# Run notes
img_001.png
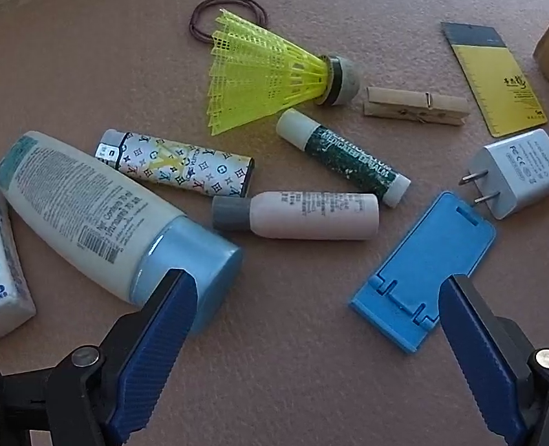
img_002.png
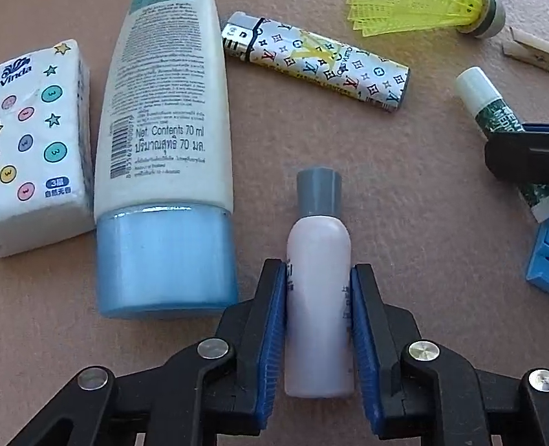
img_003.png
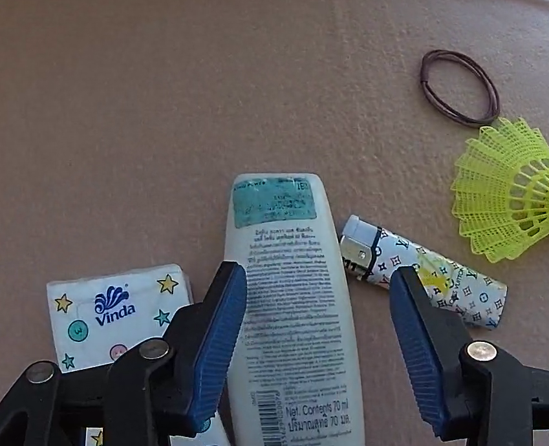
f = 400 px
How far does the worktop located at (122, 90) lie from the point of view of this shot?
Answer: about 184 millimetres
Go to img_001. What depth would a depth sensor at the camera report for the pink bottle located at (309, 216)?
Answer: about 166 millimetres
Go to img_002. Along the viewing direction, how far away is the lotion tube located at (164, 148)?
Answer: about 115 millimetres
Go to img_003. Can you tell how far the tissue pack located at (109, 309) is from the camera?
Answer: about 127 millimetres
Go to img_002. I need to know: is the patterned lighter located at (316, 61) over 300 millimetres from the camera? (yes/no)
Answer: no
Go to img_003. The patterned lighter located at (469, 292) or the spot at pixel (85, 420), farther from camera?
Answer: the patterned lighter located at (469, 292)
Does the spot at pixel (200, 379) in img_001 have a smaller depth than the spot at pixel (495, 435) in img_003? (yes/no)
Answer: no
